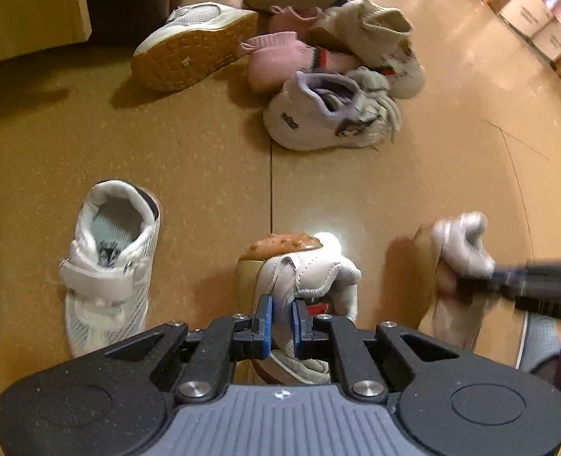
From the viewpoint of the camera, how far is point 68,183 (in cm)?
22.2

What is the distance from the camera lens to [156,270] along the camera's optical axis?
22.8 centimetres

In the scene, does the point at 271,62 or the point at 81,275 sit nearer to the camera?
the point at 81,275

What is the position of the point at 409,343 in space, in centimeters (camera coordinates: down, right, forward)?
(3.7, 4.1, 8.2)

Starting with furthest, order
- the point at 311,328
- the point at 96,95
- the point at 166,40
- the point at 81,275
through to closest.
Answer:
the point at 96,95 > the point at 166,40 > the point at 81,275 > the point at 311,328

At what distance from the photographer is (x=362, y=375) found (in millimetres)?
64

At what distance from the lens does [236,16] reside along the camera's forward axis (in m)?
0.25

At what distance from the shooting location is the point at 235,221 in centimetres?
25.8

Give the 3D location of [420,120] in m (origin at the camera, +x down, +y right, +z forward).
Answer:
(-0.156, 0.202, 0.373)

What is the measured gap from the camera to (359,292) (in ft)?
0.89

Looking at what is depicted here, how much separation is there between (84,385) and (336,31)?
347mm

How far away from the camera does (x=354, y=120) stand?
0.26 meters

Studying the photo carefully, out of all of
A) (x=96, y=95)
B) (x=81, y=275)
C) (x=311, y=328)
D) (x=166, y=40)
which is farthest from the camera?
(x=96, y=95)

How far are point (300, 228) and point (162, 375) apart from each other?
0.21 meters

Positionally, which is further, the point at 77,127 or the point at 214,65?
the point at 214,65

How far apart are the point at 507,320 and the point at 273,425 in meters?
0.45

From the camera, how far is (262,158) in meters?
0.28

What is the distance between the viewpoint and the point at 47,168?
8.58 inches

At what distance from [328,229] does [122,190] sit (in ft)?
0.61

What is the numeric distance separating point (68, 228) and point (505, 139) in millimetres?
717

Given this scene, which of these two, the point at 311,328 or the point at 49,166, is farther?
the point at 49,166

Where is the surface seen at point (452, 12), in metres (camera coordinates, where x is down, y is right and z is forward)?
(-0.685, 0.541, 0.628)

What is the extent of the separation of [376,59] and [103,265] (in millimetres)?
309
